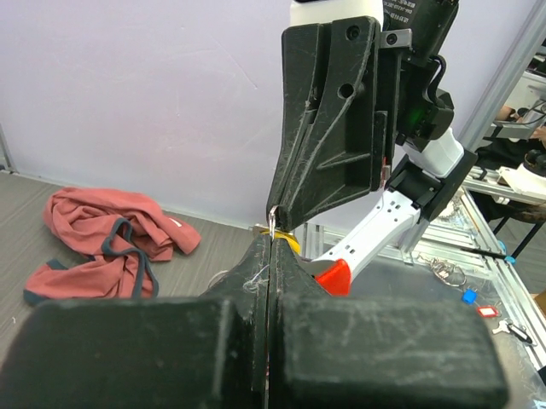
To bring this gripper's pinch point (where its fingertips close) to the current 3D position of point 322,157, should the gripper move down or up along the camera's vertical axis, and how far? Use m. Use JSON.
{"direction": "up", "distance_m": 0.042}

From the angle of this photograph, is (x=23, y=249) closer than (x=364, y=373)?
No

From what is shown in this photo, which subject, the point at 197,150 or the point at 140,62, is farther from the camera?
the point at 197,150

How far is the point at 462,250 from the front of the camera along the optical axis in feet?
2.833

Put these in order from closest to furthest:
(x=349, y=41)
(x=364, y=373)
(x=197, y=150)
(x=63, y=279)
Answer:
(x=364, y=373)
(x=349, y=41)
(x=63, y=279)
(x=197, y=150)

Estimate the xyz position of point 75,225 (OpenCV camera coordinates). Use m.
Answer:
(-0.364, 0.036, 0.610)

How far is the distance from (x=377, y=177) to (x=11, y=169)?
3.123ft

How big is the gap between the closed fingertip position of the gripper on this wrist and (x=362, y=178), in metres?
0.085

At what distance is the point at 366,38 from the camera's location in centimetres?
17.3

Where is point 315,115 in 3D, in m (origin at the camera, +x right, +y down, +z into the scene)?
(0.023, -0.051, 0.187)

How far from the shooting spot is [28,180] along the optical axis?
0.768 metres

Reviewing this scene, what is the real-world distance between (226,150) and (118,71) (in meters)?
0.264

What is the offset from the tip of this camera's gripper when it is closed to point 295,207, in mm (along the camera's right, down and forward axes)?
(13, -16, 10)

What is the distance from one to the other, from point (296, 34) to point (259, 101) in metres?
0.482

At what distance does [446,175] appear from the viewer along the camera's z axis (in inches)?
19.30

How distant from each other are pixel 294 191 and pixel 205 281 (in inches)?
20.55

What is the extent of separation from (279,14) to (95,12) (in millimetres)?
335

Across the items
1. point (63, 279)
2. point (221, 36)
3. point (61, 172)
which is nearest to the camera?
point (63, 279)

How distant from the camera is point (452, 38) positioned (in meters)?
0.560

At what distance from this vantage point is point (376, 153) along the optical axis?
0.201 metres

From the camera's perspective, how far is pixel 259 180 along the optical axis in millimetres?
767

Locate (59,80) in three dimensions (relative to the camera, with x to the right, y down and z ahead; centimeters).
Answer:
(-44.3, -26.0, 68.5)

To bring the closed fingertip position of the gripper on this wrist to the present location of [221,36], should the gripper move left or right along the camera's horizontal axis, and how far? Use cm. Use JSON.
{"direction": "left", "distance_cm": 9.1}

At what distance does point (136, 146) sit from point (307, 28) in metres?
0.655

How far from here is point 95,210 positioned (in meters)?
0.637

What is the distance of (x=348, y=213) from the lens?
80.4 centimetres

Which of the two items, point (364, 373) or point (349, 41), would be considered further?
point (349, 41)
